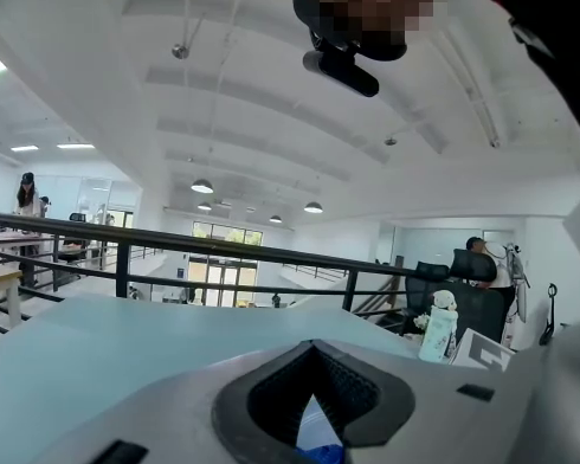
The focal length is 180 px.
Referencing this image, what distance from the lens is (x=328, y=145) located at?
429.3cm

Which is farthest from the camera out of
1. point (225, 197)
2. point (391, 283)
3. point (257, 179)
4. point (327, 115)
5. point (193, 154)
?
point (225, 197)

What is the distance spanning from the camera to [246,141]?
4.318m

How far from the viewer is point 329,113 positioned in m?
3.303

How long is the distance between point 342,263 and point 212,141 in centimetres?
457.8

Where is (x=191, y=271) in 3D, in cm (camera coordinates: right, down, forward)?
(-404.4, 157.4, 648.7)

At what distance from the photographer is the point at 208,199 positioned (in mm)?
6236

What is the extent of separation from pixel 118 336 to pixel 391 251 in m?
6.062

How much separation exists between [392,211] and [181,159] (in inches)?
243.67

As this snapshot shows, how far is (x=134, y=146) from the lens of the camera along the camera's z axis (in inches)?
110.26

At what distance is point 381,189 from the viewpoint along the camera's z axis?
4.796 meters

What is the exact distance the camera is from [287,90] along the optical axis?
2851mm

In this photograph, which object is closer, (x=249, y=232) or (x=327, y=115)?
(x=327, y=115)

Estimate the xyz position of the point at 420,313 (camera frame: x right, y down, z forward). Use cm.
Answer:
(122.3, 70.5, 135.9)

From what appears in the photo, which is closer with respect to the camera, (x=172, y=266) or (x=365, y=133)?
(x=365, y=133)

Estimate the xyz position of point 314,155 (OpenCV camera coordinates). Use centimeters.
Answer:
(68.8, -212.2, 483.8)

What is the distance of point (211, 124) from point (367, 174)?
176.51 inches

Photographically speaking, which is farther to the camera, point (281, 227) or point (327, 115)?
point (281, 227)

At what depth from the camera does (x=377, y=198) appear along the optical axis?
4.866 metres

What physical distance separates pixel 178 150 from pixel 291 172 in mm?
3513

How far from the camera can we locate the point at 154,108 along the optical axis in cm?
291.1

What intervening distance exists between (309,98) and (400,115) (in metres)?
1.626

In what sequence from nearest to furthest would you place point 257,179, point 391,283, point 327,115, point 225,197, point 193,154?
point 327,115, point 391,283, point 193,154, point 257,179, point 225,197
